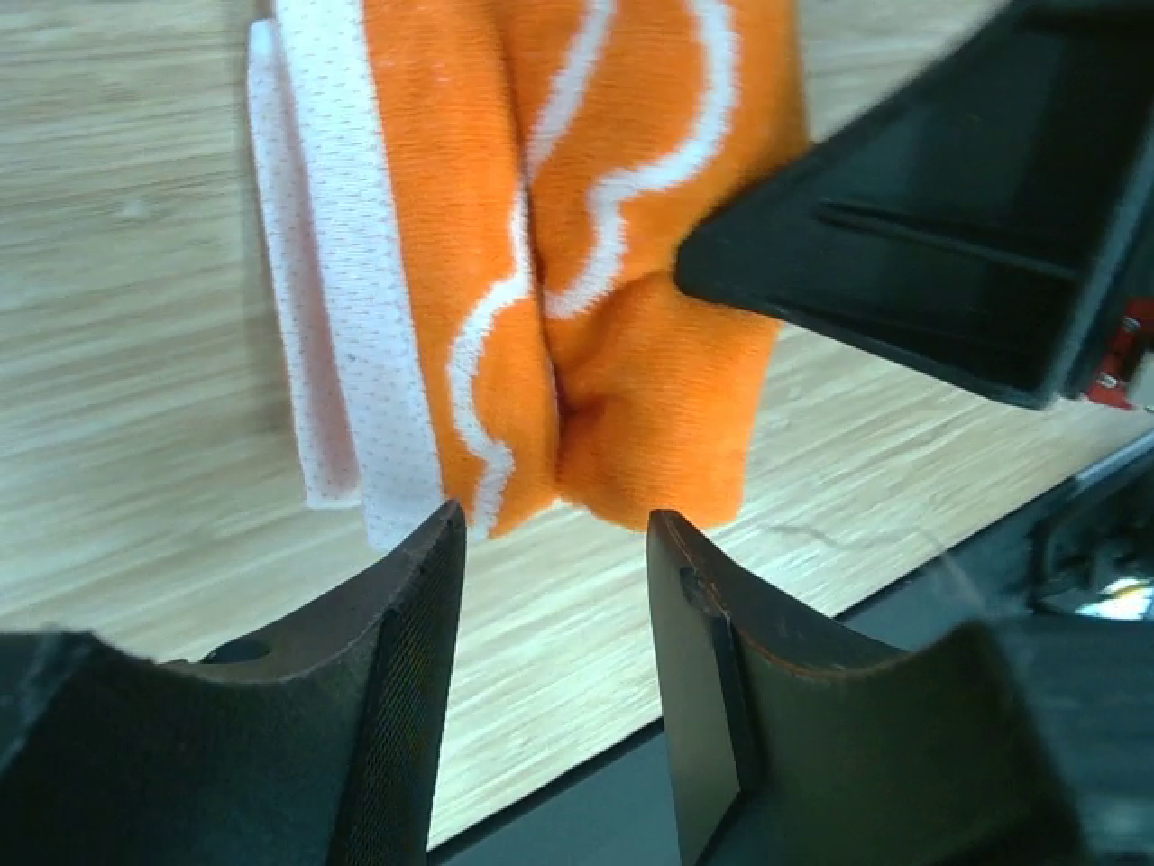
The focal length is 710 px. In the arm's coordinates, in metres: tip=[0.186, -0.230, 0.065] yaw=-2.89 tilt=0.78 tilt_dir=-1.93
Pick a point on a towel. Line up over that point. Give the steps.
Towel: pixel (487, 172)
Where the gripper would land: (515, 492)
Error right in the picture ~ -0.003 m
Error up in the picture ~ 0.072 m
Picture right, in the arm's axes = (cos(yaw), sin(yaw)) = (cos(-2.89), sin(-2.89)) = (-0.969, -0.249)
Picture up, in the arm's axes = (-sin(yaw), cos(yaw)) = (0.249, -0.969)
Move = error right * picture right + error up * picture up = -0.003 * (-0.969, -0.249) + 0.072 * (0.249, -0.969) = (0.021, -0.069) m
Target = tip + move = (0.186, -0.230) + (0.021, -0.069) = (0.207, -0.299) m
Distance to move = sqrt(0.021**2 + (-0.069)**2) = 0.072 m
Already lined up (within 0.02 m)? 0.072 >= 0.02, so no
